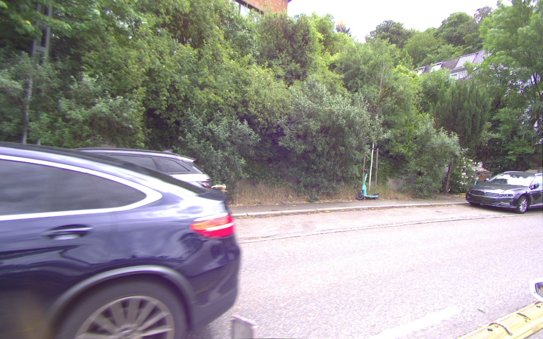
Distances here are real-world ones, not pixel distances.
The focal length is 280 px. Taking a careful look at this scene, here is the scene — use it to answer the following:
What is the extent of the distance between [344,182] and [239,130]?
5.98 m

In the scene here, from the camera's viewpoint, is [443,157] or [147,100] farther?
[443,157]

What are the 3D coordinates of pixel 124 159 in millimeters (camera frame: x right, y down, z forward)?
(-1070, -83, 1990)

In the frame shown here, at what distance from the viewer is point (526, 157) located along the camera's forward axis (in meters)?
18.0

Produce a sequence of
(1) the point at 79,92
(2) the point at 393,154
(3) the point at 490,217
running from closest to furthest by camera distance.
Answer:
1. (1) the point at 79,92
2. (3) the point at 490,217
3. (2) the point at 393,154

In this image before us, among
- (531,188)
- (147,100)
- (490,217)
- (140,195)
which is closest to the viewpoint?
(140,195)

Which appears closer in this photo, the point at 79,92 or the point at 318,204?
the point at 79,92

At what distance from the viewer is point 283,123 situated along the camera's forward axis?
10183mm

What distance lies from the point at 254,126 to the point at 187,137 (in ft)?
9.80

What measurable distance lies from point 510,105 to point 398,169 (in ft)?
37.1

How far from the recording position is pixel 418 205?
10.4m

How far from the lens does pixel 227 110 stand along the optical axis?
9.10 meters

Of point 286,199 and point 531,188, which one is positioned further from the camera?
point 531,188

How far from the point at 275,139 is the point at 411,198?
6.28 m

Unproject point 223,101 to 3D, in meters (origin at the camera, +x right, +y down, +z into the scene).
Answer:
(-1.55, -2.08, 8.63)

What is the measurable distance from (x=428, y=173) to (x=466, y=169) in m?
3.57

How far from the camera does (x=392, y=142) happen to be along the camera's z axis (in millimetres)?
12904

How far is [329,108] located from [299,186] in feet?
9.21

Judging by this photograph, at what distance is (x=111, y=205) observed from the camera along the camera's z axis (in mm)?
2779

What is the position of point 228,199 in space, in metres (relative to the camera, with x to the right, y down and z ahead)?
(-0.36, 0.21, 2.26)

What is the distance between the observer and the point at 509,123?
57.0ft

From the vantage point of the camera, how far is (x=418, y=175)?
1271cm

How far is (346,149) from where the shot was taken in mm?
10662
